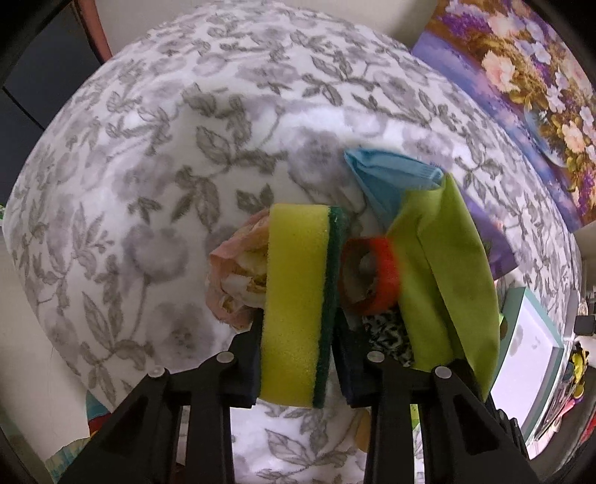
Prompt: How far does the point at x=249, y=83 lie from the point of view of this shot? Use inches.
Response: 7.9 in

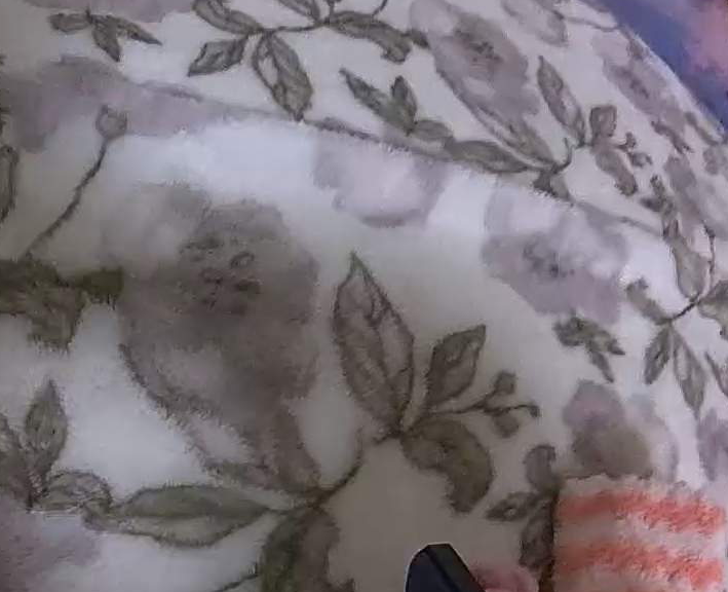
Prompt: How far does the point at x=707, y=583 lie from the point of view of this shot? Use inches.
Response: 6.9 in

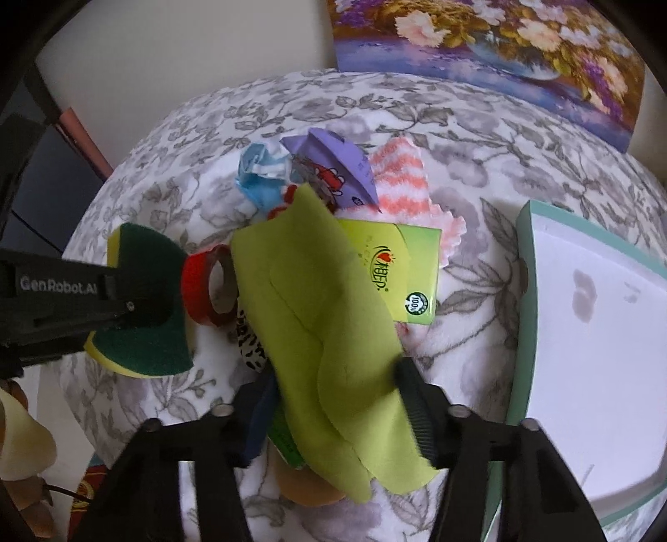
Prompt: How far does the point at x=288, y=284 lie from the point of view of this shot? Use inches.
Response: 4.8 in

